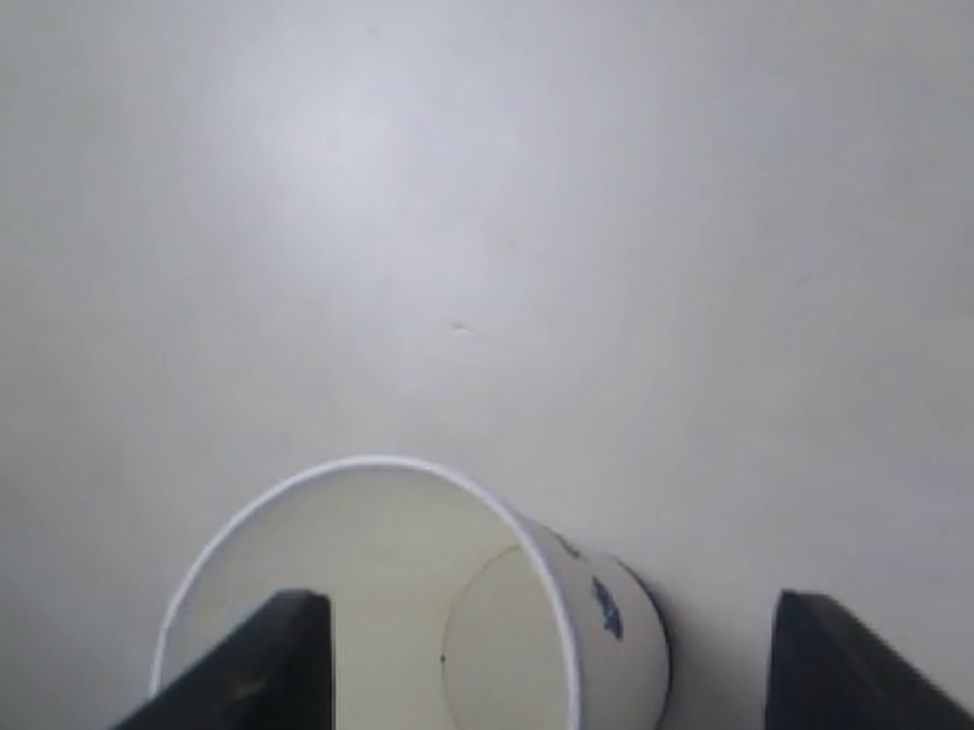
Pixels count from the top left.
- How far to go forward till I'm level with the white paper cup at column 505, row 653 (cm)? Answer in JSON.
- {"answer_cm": 9.5}
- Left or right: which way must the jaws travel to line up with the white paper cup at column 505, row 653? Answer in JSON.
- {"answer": "left"}
